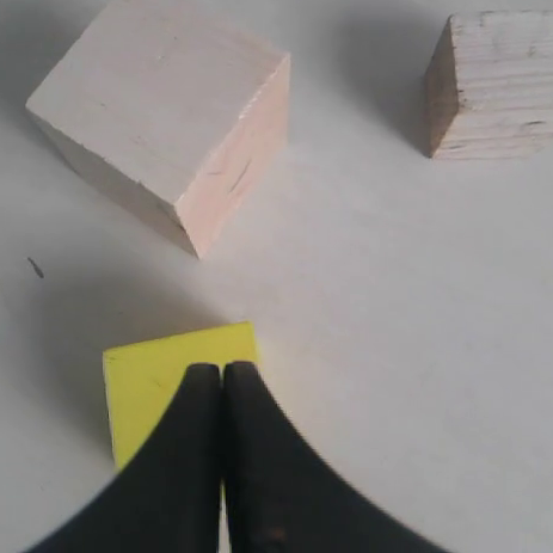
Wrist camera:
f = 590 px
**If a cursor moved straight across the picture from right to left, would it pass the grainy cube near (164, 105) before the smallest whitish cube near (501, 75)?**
no

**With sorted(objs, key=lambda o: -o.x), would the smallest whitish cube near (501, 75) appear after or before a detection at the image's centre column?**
before

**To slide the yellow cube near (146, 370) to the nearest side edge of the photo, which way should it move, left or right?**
left

